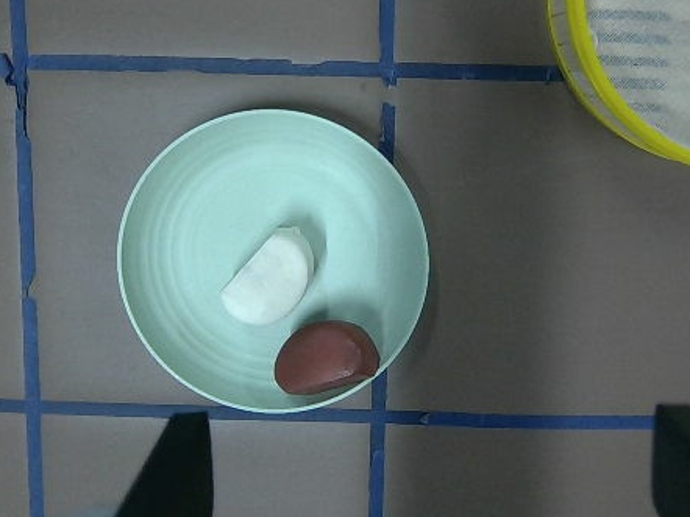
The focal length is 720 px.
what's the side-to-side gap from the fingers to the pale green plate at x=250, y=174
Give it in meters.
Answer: 0.095 left
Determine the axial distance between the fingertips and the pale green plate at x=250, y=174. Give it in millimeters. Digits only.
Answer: 322
